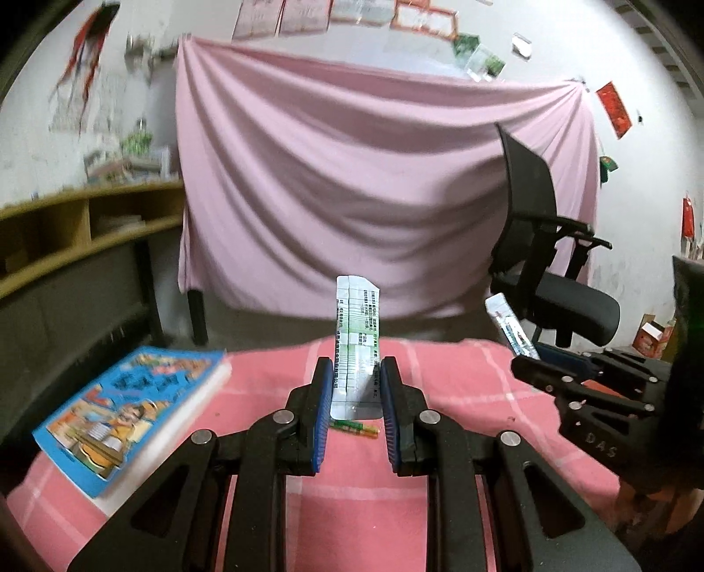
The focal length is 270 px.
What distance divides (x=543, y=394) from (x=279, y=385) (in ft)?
0.94

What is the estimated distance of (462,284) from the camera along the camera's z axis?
101.1cm

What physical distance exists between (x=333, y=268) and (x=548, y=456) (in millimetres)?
866

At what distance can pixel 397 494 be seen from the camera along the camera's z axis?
0.14 m

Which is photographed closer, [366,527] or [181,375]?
[366,527]

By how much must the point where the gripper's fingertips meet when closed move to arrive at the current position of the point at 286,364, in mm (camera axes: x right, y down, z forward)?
(-67, 33, 131)

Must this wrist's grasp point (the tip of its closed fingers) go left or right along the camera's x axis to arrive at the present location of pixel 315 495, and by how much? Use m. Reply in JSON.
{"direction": "left", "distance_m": 0.023}

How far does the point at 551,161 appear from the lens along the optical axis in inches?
33.14

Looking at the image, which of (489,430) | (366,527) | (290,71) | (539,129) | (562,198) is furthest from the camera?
(562,198)

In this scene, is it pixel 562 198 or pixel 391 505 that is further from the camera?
pixel 562 198

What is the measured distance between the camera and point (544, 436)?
178 millimetres

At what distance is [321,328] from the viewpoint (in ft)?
3.61

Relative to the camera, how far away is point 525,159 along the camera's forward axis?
72.5 centimetres

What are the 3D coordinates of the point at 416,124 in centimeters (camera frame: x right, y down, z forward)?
(22.4, -61.4, 80.4)

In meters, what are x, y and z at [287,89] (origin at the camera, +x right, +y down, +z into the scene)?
(-0.234, -0.735, 0.728)

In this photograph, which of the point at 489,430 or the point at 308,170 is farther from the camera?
the point at 308,170

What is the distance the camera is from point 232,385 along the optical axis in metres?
0.23

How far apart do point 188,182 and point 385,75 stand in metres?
0.80

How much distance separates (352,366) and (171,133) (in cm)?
119.2

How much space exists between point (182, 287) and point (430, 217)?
3.153 feet

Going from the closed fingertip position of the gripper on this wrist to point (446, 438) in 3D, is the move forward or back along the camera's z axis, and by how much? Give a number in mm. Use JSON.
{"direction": "back", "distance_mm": 67}

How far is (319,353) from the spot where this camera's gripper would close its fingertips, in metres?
0.15

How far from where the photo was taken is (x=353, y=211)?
2.932 ft

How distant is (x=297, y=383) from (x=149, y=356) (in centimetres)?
18.2

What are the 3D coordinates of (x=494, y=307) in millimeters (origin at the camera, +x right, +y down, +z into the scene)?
(108, 8, 187)

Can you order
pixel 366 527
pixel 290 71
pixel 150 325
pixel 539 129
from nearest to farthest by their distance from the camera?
pixel 366 527, pixel 290 71, pixel 539 129, pixel 150 325

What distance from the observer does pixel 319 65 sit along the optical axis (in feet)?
2.29
